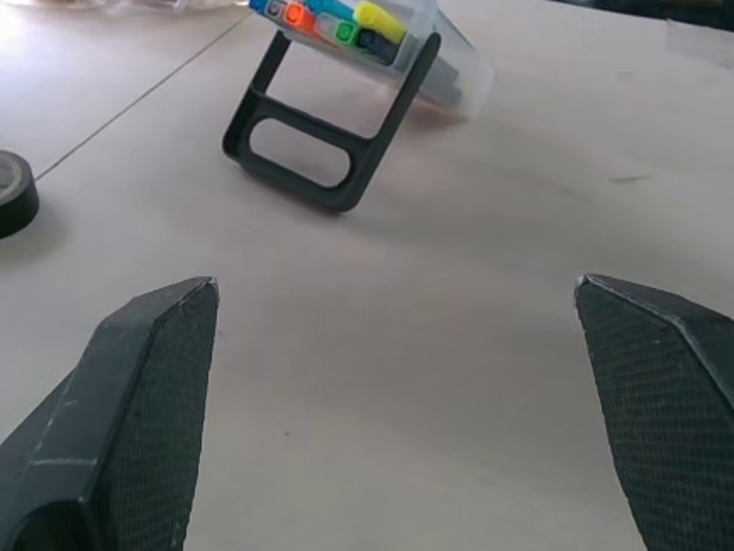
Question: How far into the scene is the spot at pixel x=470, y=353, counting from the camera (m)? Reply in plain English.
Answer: The distance between the lens and the spot at pixel x=470, y=353 is 0.245m.

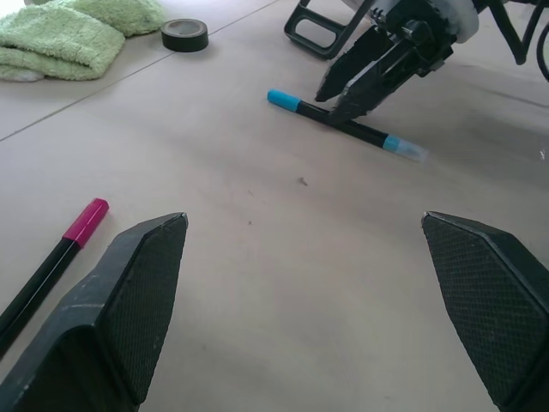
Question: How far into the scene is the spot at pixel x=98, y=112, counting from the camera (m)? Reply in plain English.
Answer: The distance between the lens and the spot at pixel x=98, y=112 is 0.279m.

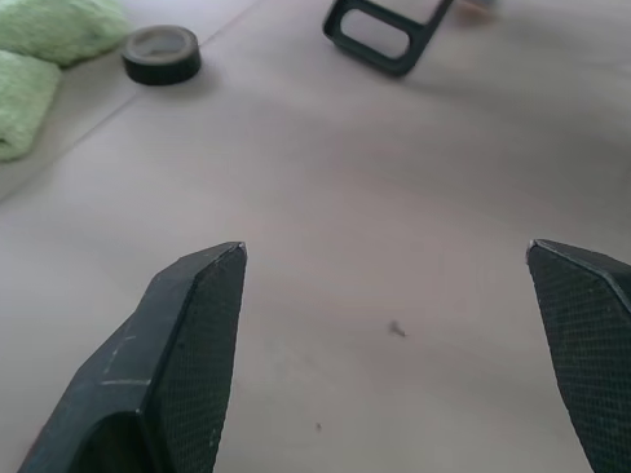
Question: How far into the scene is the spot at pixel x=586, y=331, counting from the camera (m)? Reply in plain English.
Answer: The distance between the lens and the spot at pixel x=586, y=331 is 0.078m.

